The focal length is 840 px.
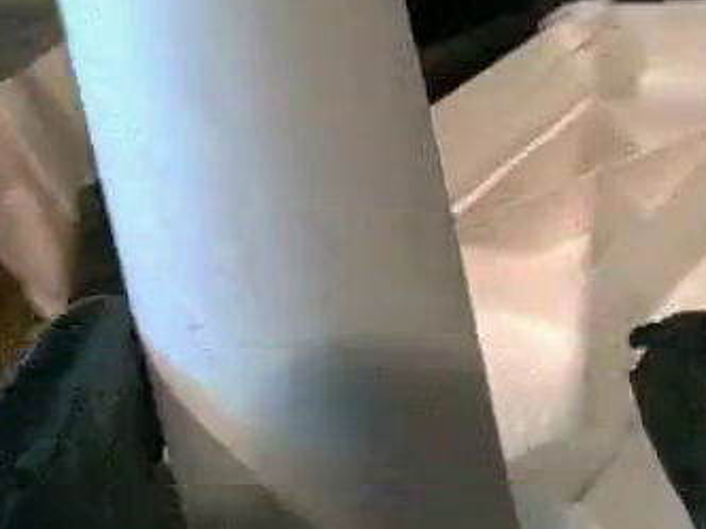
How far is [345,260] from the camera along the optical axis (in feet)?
0.266

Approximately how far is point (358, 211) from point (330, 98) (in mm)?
11

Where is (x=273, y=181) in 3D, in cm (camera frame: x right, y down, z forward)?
(-0.8, -0.8, 8.0)

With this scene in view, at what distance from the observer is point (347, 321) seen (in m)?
0.081

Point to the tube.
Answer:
(271, 196)

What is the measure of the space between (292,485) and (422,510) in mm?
13

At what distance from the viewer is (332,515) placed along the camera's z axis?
3.16 inches

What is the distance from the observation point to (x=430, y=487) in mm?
82

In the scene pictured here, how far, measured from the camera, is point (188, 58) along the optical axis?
3.20 inches

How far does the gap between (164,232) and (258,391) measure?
0.060 feet

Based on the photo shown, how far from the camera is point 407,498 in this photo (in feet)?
0.267

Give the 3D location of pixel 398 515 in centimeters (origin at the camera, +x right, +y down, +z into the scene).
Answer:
(0.4, 2.4, 8.1)

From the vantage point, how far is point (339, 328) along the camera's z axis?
8.1cm

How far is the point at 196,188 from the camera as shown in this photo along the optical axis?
0.082 meters
